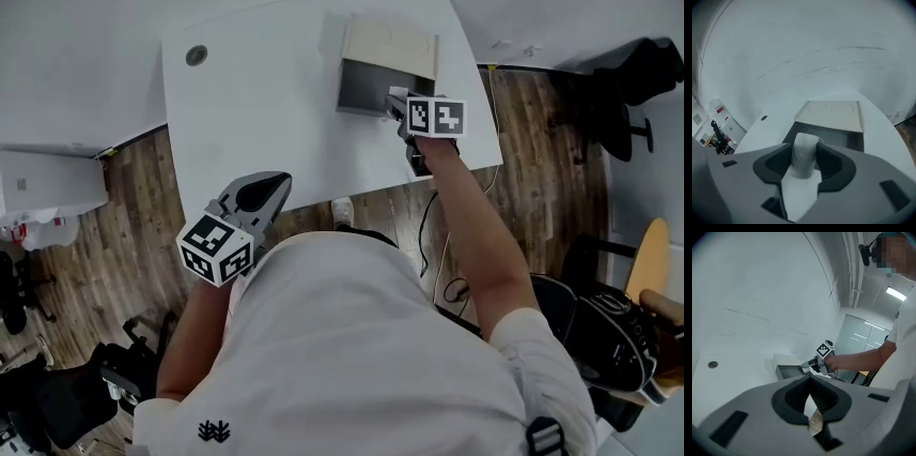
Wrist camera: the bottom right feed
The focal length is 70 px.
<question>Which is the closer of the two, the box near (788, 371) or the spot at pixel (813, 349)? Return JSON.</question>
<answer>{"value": "box near (788, 371)"}</answer>
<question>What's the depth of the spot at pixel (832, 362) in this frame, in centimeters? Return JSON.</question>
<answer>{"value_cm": 29.3}</answer>
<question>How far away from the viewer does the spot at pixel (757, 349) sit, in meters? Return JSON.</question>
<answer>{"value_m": 0.496}</answer>
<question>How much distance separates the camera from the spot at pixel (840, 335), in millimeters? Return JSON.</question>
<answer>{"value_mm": 1932}</answer>
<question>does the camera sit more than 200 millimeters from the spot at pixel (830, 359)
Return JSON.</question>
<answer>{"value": true}</answer>
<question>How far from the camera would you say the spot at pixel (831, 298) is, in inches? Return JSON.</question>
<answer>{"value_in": 43.9}</answer>
